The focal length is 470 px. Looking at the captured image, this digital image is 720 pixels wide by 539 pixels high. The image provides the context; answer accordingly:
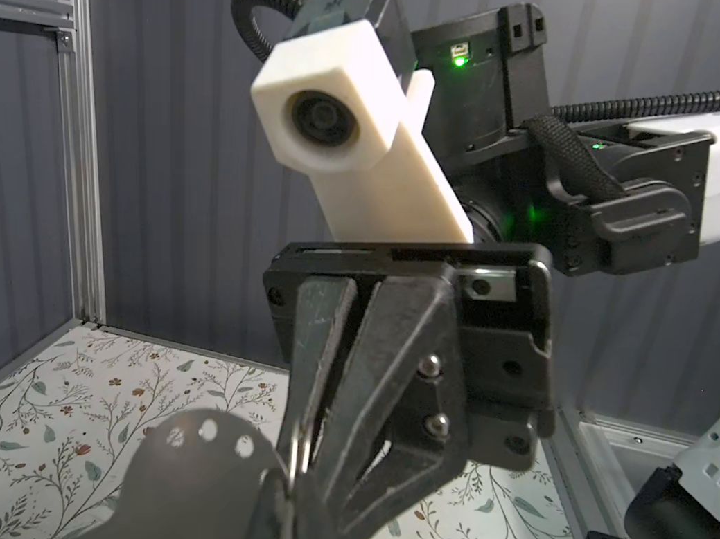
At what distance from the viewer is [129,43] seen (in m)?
0.623

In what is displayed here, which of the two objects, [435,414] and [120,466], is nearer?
[435,414]

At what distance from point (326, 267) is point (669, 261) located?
0.176 m

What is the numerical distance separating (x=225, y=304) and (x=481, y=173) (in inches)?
23.33

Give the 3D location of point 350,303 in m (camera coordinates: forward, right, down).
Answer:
(0.155, -0.004, 0.010)

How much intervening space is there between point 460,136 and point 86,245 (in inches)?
28.33

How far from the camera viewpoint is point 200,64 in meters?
0.624

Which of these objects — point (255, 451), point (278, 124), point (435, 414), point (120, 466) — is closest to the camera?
point (255, 451)

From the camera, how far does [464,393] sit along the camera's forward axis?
16.9 centimetres

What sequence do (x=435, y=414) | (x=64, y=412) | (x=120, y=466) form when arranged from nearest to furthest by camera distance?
(x=435, y=414), (x=120, y=466), (x=64, y=412)

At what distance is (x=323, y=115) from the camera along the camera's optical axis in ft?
0.406

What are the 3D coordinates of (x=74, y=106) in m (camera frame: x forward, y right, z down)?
(0.643, -0.440, -0.233)

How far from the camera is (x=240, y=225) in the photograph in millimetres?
701

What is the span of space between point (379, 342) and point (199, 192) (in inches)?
24.51

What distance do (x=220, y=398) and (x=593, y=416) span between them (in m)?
0.530

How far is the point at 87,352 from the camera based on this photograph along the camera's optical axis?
657 mm

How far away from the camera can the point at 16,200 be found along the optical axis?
0.587 meters

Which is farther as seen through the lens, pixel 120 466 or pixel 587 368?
pixel 587 368

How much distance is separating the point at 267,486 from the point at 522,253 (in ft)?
0.351

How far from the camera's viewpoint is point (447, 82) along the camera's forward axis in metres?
0.201

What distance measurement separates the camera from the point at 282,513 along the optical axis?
8.2 cm

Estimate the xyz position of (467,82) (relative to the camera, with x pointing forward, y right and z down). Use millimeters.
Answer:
(204, 44, -75)

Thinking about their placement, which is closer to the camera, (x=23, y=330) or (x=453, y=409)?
(x=453, y=409)
